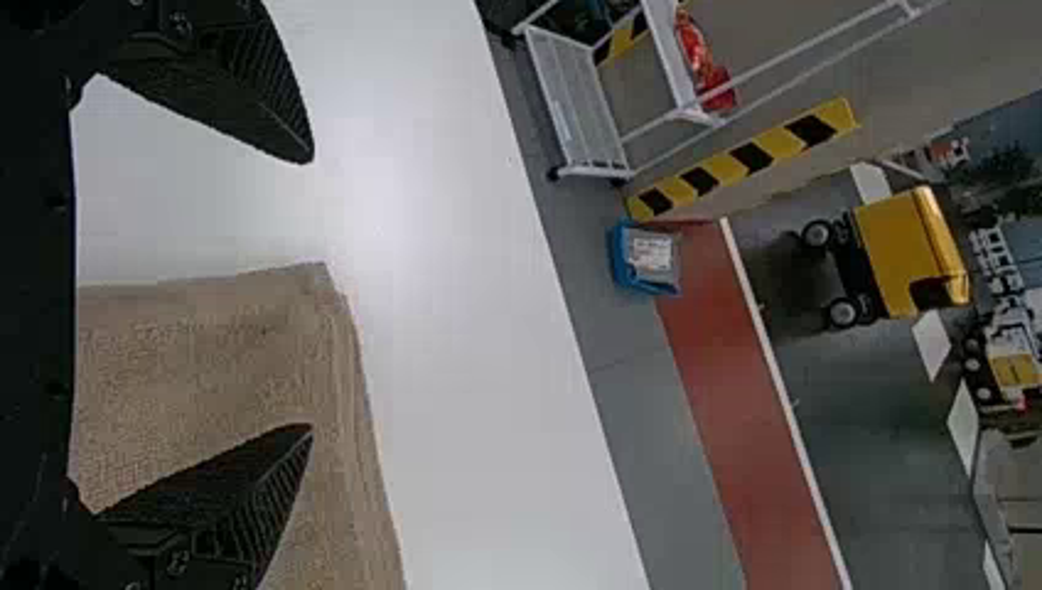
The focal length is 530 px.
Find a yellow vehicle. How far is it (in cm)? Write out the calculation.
Pixel: (890, 247)
Endpoints: (867, 204), (903, 316)
Apparent size = sqrt((903 - 867)^2 + (316 - 204)^2) = 118 px
Physical size ≈ 71.8 cm
Depth = focal length * physical size / apparent size = 530 * 71.8 / 118 = 322.5 cm
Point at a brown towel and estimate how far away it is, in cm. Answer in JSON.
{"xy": [219, 360], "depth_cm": 22.1}
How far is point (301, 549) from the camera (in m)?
0.227
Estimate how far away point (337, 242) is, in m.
0.289
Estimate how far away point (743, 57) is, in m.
1.701
